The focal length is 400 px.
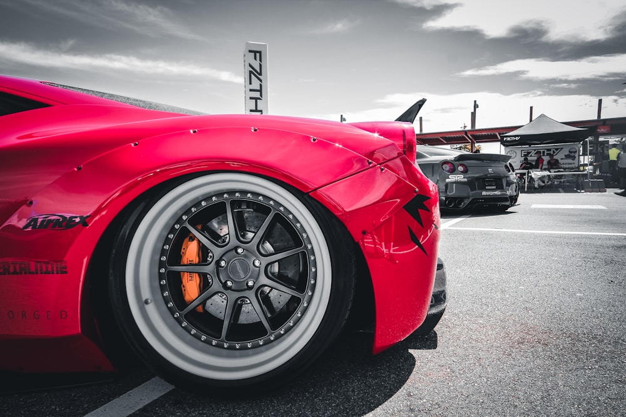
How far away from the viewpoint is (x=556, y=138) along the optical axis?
1662 centimetres

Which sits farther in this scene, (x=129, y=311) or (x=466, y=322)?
(x=466, y=322)

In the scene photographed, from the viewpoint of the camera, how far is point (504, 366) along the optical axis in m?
1.53

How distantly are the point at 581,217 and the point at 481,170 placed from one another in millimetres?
1606

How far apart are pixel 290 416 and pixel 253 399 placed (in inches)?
6.7

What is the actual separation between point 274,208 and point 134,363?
0.86m

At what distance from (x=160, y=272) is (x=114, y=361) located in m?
0.35

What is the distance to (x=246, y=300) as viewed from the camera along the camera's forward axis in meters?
1.49

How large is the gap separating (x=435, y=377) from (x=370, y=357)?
0.88 ft

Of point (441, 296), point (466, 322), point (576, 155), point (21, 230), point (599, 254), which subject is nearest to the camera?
point (21, 230)

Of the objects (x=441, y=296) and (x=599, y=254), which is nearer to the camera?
(x=441, y=296)

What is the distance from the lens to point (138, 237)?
4.43 ft

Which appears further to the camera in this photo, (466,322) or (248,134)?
(466,322)

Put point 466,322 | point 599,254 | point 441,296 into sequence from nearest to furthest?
point 441,296, point 466,322, point 599,254

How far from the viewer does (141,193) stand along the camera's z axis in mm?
1329

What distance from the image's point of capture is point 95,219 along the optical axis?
4.23 ft

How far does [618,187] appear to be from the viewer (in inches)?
661

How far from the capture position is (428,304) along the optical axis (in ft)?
4.91

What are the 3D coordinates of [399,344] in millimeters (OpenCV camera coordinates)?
(376, 596, 1762)

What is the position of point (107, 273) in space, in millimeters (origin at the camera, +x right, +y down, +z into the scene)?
(-695, 220, 1362)

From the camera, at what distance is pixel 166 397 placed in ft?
4.50

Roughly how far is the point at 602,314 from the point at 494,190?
5060 mm

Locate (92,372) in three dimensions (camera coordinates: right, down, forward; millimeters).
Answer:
(-804, 602, 1474)
